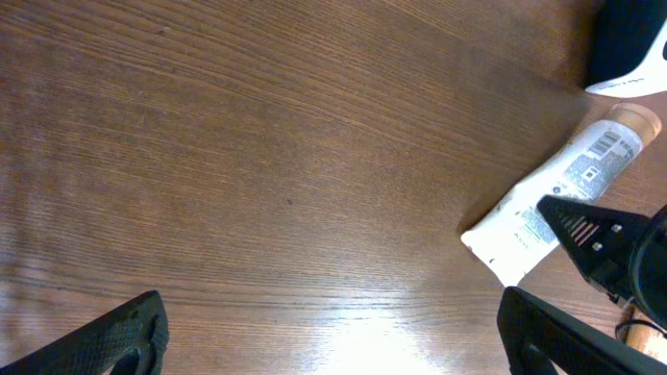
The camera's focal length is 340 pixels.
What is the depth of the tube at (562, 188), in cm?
34.0
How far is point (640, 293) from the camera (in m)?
0.24
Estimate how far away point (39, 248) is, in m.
0.22
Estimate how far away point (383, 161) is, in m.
0.30
